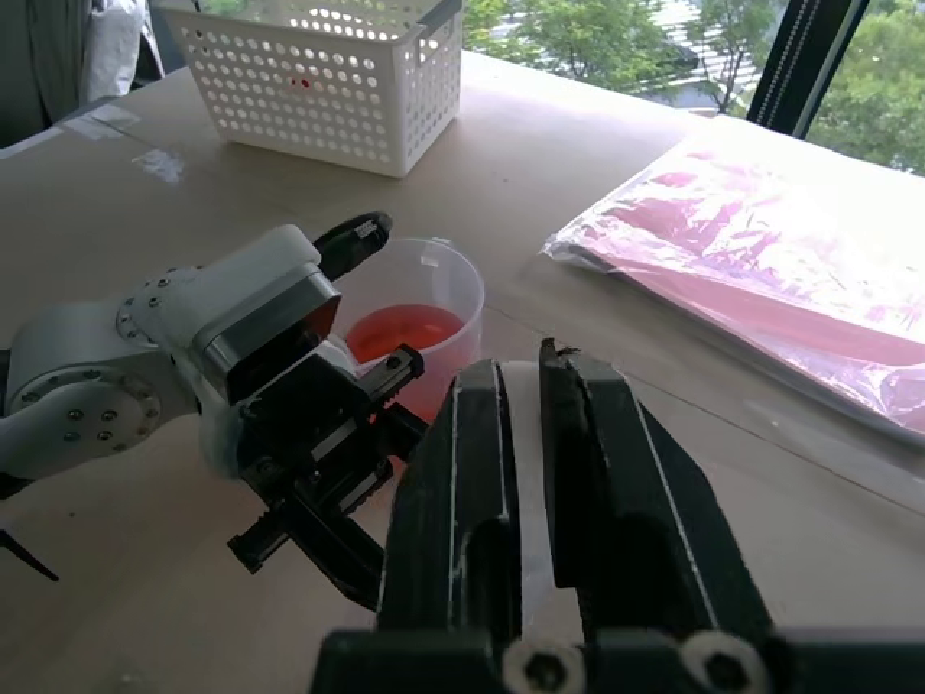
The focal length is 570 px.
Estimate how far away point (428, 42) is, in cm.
49.4
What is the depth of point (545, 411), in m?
0.082
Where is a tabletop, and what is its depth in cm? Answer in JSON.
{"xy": [607, 311], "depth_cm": 44.1}
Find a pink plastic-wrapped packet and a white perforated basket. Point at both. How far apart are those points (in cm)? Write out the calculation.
Pink plastic-wrapped packet: pixel (752, 273), depth ≈ 44.7 cm
White perforated basket: pixel (311, 74), depth ≈ 49.2 cm
Difference in the image plane ≈ 40.5 cm
Depth difference = 49.2 − 44.7 = 4.5 cm
Total distance = √(difference in the image plane² + depth difference²) = √(40.5² + 4.5²) = 40.7 cm
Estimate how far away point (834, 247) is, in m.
0.470
